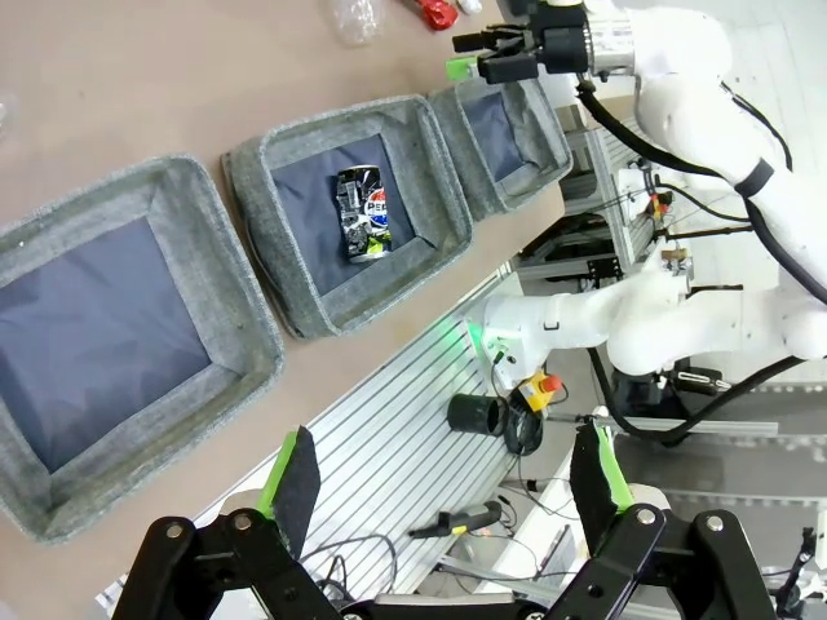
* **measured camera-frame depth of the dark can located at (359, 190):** 53.8 cm
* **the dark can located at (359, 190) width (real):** 5.8 cm
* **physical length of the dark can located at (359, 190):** 11.4 cm
